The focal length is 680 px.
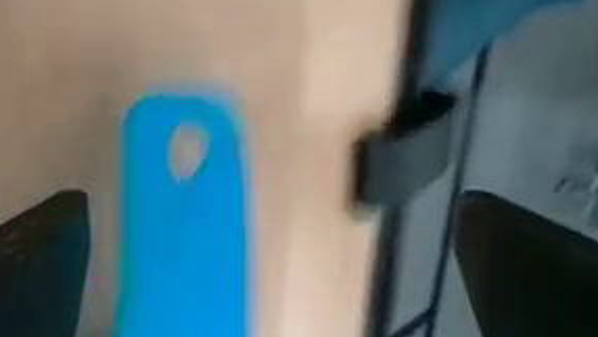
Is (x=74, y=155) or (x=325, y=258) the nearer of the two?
(x=74, y=155)

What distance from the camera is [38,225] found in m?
0.09

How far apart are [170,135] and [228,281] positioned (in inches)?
1.28

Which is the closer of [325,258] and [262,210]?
[262,210]

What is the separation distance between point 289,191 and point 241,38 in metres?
0.05

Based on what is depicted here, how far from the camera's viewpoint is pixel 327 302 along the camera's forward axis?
0.739ft

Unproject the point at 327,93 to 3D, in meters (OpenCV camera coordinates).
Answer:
(0.007, -0.021, 0.187)

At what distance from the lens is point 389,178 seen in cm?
21.4

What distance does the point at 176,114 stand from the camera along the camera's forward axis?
4.83 inches

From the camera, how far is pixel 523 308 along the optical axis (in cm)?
9.5

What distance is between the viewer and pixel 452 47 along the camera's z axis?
0.23 m

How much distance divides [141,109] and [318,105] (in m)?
0.07

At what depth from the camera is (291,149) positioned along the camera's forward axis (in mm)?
183

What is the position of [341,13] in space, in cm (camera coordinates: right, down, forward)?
(1.1, -4.1, 17.9)

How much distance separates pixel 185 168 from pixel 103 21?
33 mm

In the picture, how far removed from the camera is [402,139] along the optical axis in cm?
21.1

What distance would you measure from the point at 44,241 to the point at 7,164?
0.152 ft

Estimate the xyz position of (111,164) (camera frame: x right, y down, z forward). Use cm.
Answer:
(-4.0, -0.1, 14.0)

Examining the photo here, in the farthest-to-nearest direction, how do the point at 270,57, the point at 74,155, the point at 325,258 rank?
the point at 325,258, the point at 270,57, the point at 74,155

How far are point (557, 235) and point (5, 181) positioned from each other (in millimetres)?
93

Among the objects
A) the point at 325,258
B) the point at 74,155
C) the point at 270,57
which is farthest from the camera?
the point at 325,258

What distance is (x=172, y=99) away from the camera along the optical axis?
122 mm
